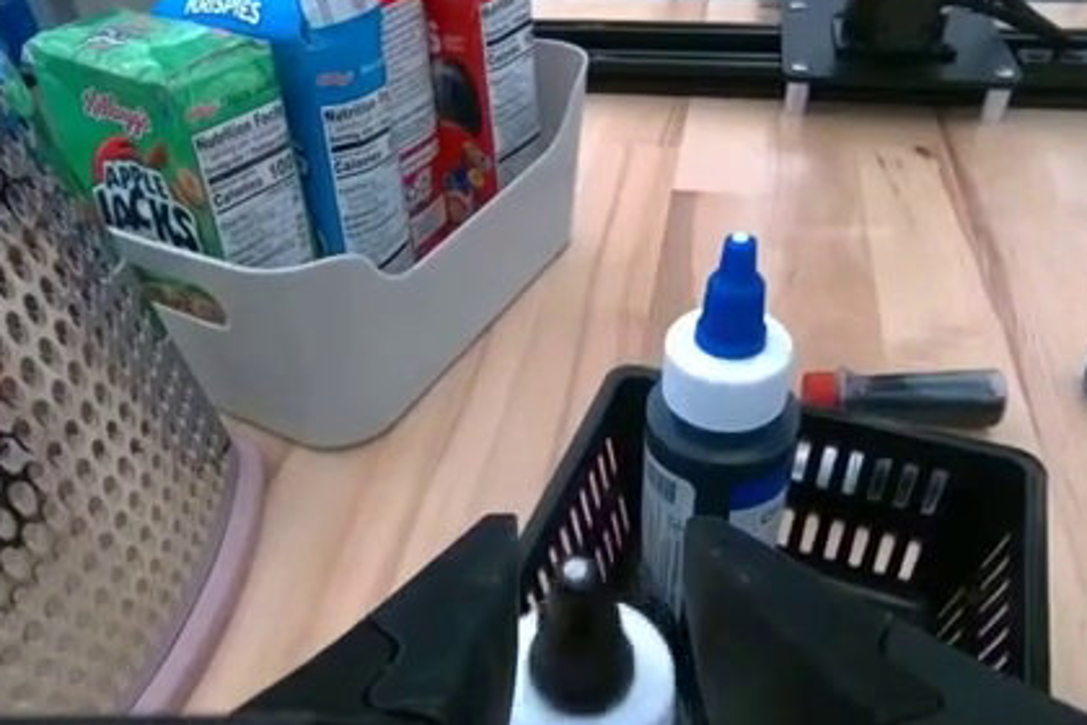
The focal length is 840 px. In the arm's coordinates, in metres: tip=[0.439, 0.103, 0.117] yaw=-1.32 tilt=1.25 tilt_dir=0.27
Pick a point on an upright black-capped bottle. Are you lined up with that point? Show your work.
Upright black-capped bottle: at (583, 702)
Where the gripper would land if lowered straight down: (607, 621)
Error right in the picture ≈ -0.003 m
Error up in the picture ≈ -0.004 m
Picture right, in the arm's axes = (cos(yaw), sin(yaw)) = (cos(-1.32), sin(-1.32)) = (0.248, -0.969)
Picture up, in the arm's axes = (-sin(yaw), cos(yaw)) = (0.969, 0.248)
Move = error right × picture right + error up × picture up = -0.003 × (0.248, -0.969) + (-0.004) × (0.969, 0.248) = (-0.005, 0.002) m
Goal = tip + move = (0.439, 0.103) + (-0.005, 0.002) = (0.434, 0.105) m
Distance to move = √((-0.005)² + 0.002²) = 0.005 m
Lined up (within 0.02 m)? 0.005 < 0.02, so yes
